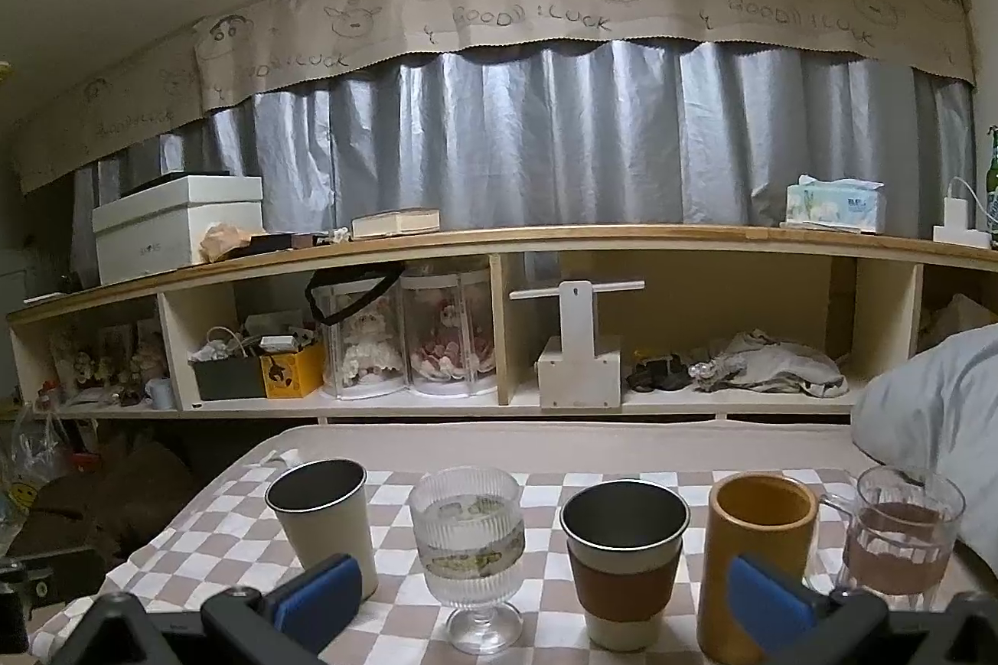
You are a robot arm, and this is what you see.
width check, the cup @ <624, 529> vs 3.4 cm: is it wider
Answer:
Yes.
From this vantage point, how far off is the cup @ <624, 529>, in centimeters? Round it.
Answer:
39 cm.
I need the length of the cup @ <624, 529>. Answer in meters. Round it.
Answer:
0.12 m.
